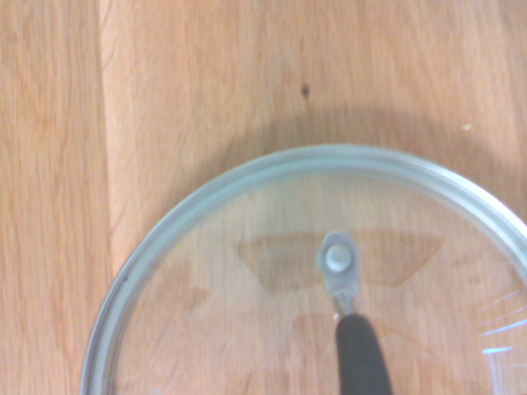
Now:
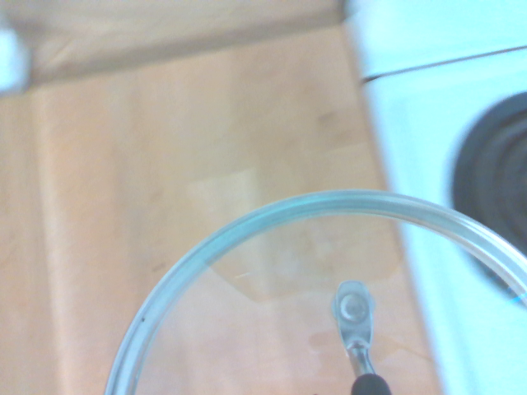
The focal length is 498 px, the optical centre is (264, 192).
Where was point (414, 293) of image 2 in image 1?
out of view
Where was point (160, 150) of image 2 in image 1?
out of view
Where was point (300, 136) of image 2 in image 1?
out of view
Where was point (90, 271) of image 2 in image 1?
[194, 84]
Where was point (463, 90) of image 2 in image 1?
out of view
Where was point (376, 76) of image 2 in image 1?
out of view
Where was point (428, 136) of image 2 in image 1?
out of view
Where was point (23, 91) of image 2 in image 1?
out of view
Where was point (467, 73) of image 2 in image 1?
out of view
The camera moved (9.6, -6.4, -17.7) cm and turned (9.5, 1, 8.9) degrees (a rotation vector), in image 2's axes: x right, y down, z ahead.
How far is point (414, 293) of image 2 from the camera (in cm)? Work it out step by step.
Match in image 1: out of view, so can't triangulate
Estimated depth ≈ 37.1 cm
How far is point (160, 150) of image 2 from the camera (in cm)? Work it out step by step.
Match in image 1: out of view, so can't triangulate
Estimated depth ≈ 40.6 cm
